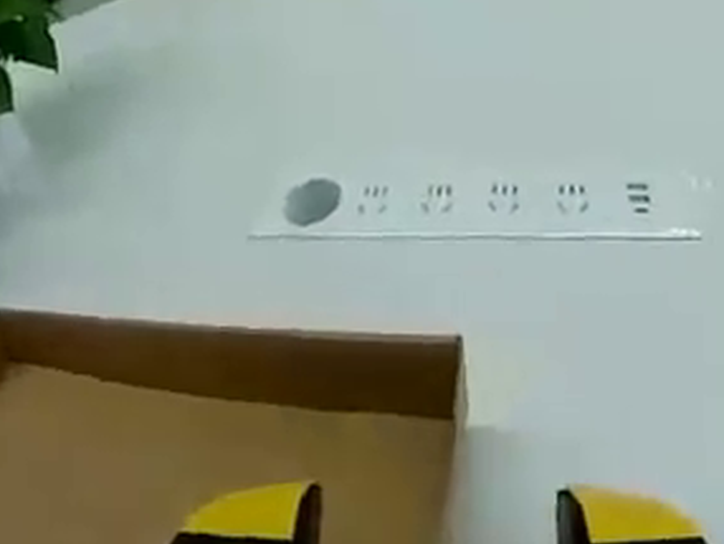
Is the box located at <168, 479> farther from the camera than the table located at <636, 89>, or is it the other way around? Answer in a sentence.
Of the box located at <168, 479> and the table located at <636, 89>, the more distant from the viewpoint is the table.
